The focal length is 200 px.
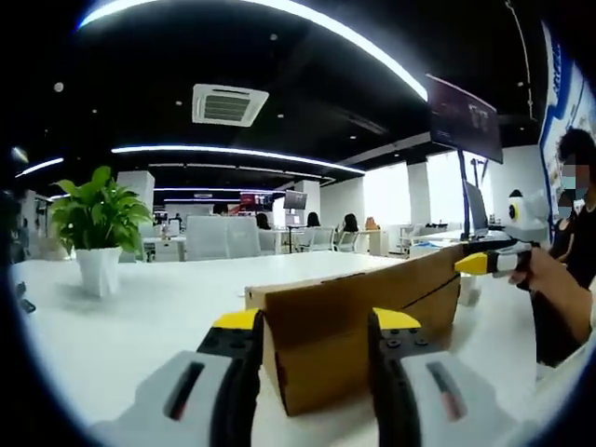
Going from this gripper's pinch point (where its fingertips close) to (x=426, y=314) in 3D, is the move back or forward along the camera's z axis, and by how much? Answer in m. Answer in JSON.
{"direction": "forward", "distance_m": 0.059}

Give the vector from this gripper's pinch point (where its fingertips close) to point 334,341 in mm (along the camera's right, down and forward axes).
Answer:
(19, 34, 2)

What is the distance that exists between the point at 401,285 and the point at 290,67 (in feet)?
8.597

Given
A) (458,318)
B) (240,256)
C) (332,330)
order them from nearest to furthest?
(332,330)
(458,318)
(240,256)

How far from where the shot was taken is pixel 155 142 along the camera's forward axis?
2572 mm

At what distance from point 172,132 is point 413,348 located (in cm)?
391.5

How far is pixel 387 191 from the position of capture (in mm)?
5058

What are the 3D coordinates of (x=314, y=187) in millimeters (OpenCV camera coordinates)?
(65, -1154, 5760)

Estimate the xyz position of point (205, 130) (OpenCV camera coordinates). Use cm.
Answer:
(-190.8, -170.7, 281.6)

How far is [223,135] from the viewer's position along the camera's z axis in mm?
3165

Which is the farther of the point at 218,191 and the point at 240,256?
the point at 218,191

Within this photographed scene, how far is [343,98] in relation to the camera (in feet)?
8.323

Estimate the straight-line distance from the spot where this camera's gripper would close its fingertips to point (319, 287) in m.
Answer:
0.014

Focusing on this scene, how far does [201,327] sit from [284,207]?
3.538 meters

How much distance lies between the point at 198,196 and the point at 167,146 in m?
2.435

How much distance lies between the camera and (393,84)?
211.4 centimetres

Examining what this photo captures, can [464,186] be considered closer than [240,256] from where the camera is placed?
Yes

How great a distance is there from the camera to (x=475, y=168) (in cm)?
124.9

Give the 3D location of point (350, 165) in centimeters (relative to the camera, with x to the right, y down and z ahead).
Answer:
(105.7, -167.8, 512.9)

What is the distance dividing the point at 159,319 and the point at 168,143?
4.005 metres

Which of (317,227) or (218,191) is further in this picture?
(218,191)

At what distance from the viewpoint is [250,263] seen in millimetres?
885

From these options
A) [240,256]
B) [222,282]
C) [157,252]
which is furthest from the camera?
[157,252]

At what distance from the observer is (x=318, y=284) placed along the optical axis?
0.123 meters

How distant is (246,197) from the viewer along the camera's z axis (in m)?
3.502

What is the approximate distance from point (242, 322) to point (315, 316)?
4.9 centimetres

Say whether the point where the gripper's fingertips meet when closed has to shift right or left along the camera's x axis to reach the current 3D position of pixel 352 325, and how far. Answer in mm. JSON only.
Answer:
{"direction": "right", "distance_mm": 33}
